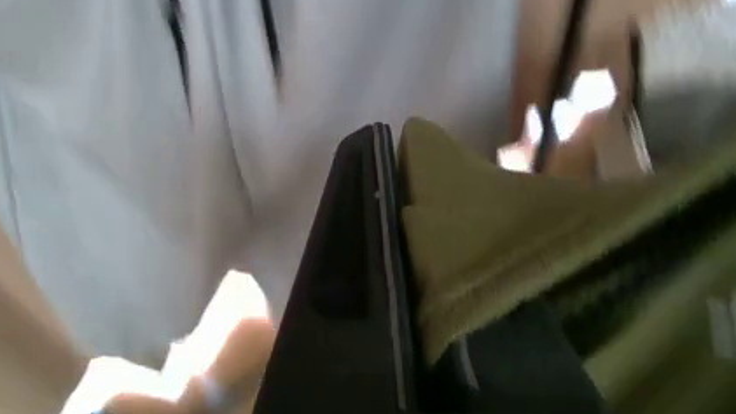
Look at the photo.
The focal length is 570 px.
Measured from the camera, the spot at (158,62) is 328 mm away.
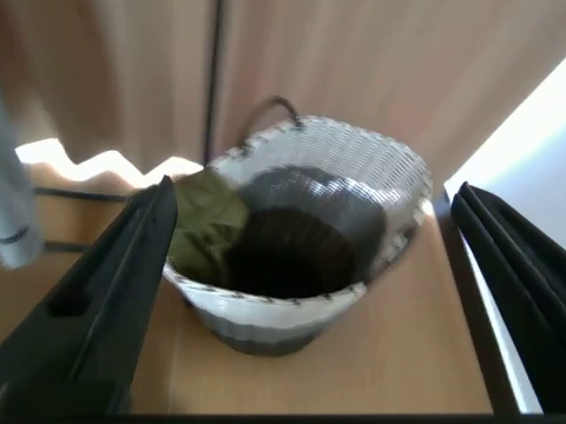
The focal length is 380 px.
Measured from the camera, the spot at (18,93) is 877 mm away.
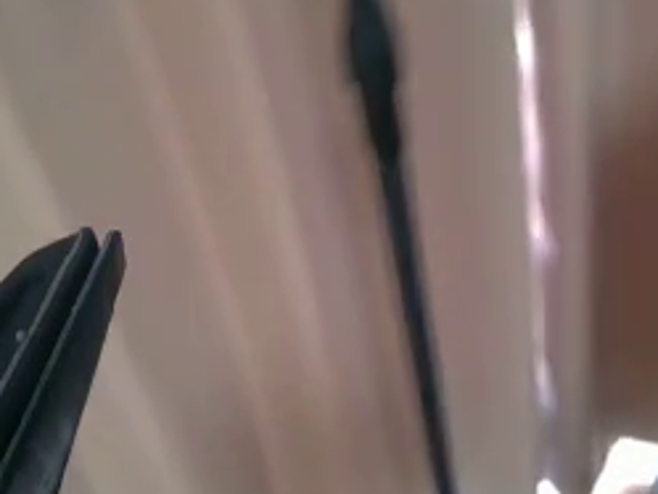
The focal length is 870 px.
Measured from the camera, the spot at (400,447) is 1024 mm away.
